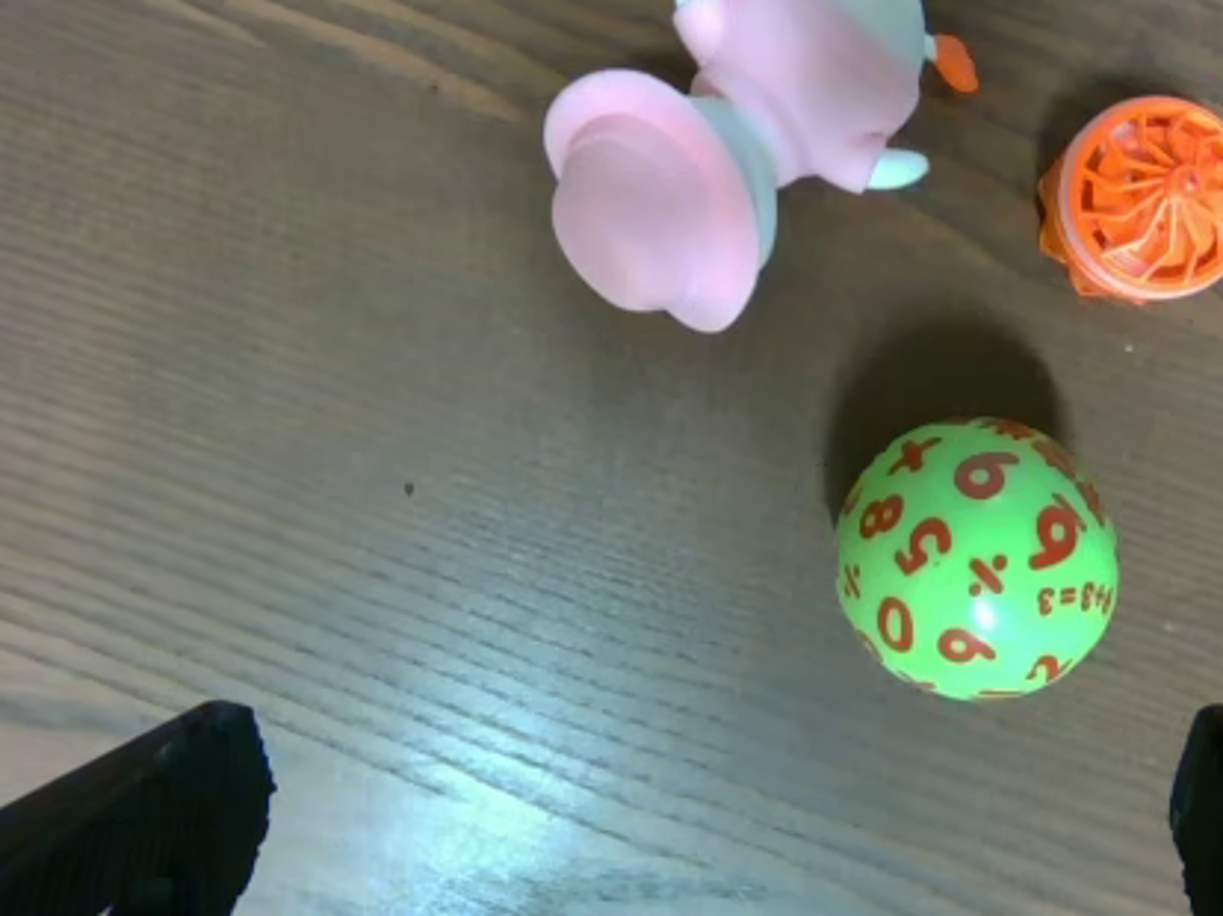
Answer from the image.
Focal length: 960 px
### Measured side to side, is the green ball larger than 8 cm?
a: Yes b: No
b

